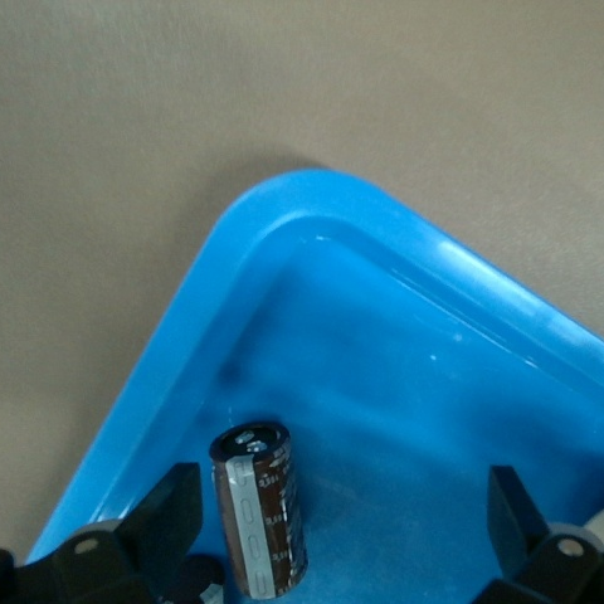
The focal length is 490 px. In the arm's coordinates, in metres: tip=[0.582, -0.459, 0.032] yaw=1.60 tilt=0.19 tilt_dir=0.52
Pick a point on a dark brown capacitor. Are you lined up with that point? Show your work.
Dark brown capacitor: at (261, 521)
Spot straight below the gripper: (341, 437)
Gap right in the picture ~ -0.030 m
Gap up in the picture ~ -0.015 m
Picture right, in the arm's axes = (cos(yaw), sin(yaw)) = (cos(1.60), sin(1.60)) = (-0.029, 1.000)
Picture up, in the arm's axes = (-sin(yaw), cos(yaw)) = (-1.000, -0.029)
Move = gap right * picture right + gap up * picture up = -0.030 * (-0.029, 1.000) + (-0.015) * (-1.000, -0.029) = (0.016, -0.030) m
Goal = tip + move = (0.582, -0.459) + (0.016, -0.030) = (0.598, -0.489) m
Length of the move = sqrt(0.016**2 + (-0.030)**2) = 0.034 m
Lined up (within 0.02 m)? 0.034 >= 0.02, so no
